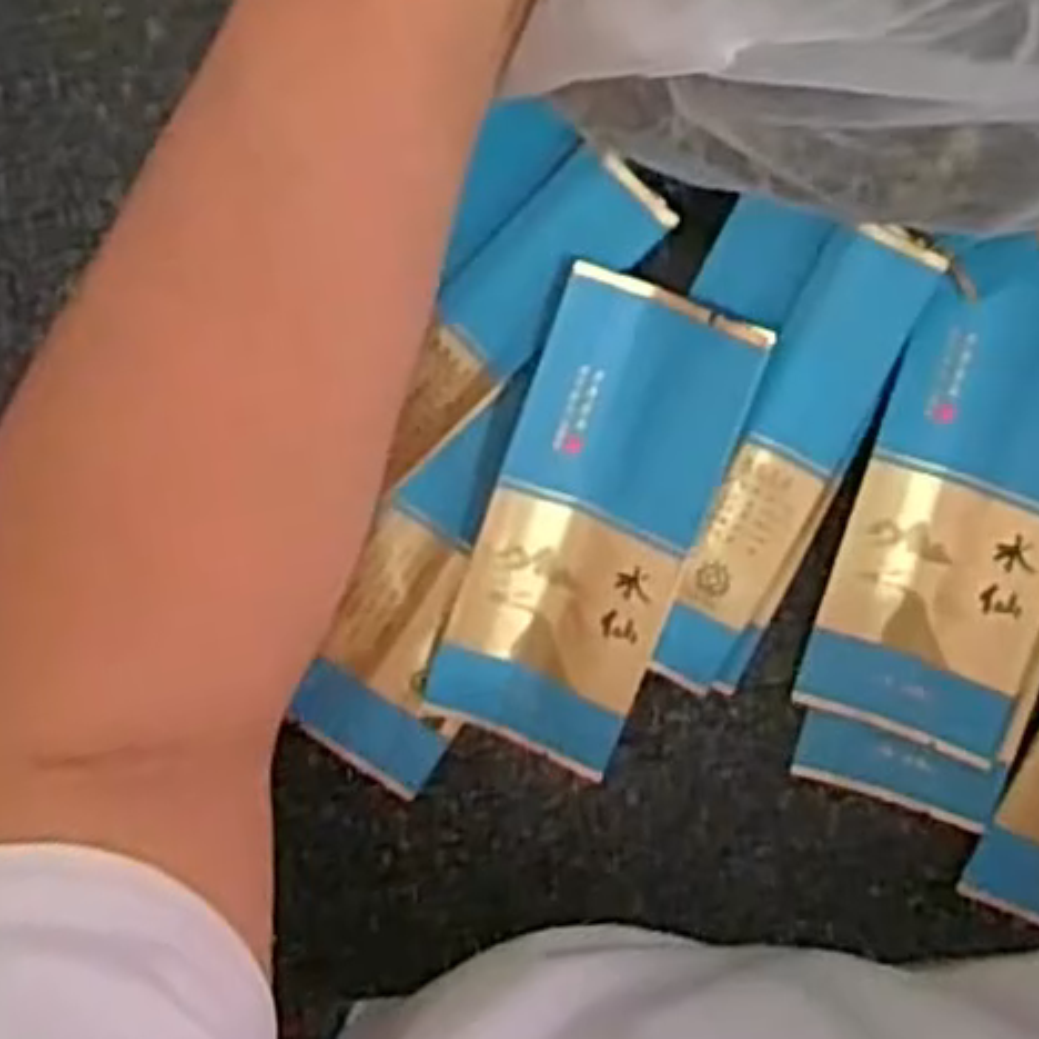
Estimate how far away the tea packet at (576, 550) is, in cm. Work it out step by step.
Endpoints: (677, 296), (506, 738)
Actual span ≈ 12.4 cm
Span in pixels = √((677 − 506)² + (738 − 296)²) = 474 px
Focal length ≈ 1450 px
Depth = focal length × actual span / span in pixels = 1450 × 12.4 / 474 = 37.9 cm
